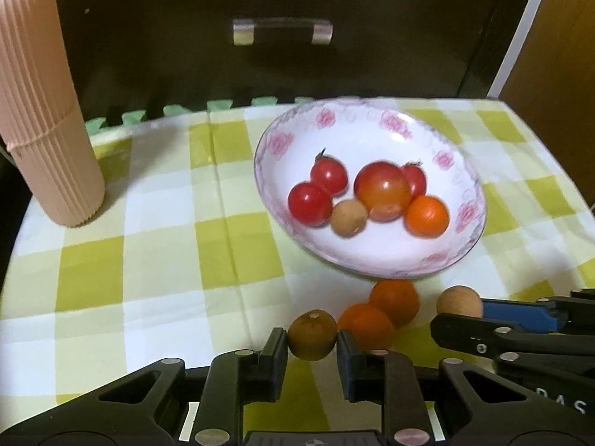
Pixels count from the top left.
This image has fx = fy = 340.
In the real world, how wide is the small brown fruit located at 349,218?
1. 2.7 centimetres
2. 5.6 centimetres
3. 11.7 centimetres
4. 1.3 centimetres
1.

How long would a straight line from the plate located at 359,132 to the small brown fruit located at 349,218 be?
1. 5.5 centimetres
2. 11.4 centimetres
2.

